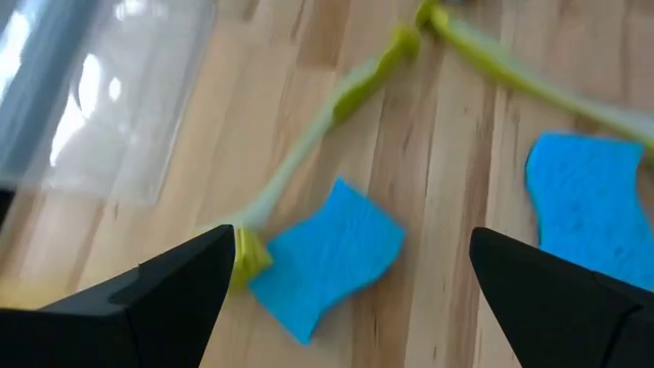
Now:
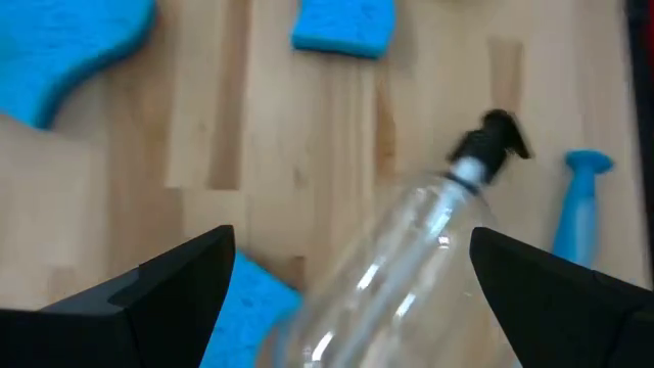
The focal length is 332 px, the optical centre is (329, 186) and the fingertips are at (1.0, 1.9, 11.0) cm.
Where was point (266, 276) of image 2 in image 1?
out of view
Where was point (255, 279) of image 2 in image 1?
out of view
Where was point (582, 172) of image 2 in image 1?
out of view
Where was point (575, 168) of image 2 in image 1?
out of view
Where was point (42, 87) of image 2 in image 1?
[315, 312]
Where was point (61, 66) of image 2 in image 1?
[332, 293]
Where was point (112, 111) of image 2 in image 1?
[357, 332]
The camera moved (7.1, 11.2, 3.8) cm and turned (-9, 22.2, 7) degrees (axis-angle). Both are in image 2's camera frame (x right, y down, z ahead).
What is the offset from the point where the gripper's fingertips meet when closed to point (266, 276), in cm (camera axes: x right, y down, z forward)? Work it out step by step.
Same point in image 1: out of view, so can't triangulate
Estimated depth: about 19.0 cm
Right of the camera = (x - centre x) * depth / focal length = (266 - 329) * 19.0 / 332 = -3.6 cm
Down from the camera = (y - centre y) * depth / focal length = (276 - 186) * 19.0 / 332 = 5.2 cm
Offset = (right, down, depth) - fingertips = (-3.6, 5.2, 19.0) - (1.0, 1.9, 11.0) = (-4.6, 3.3, 8.0) cm
Would the fingertips close on that exact spot? no
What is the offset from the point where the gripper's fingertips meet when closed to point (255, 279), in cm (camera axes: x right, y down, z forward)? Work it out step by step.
Same point in image 1: out of view, so can't triangulate
Estimated depth: about 18.8 cm
Right of the camera = (x - centre x) * depth / focal length = (255 - 329) * 18.8 / 332 = -4.2 cm
Down from the camera = (y - centre y) * depth / focal length = (279 - 186) * 18.8 / 332 = 5.3 cm
Offset = (right, down, depth) - fingertips = (-4.2, 5.3, 18.8) - (1.0, 1.9, 11.0) = (-5.2, 3.4, 7.8) cm
Would the fingertips close on that exact spot? no
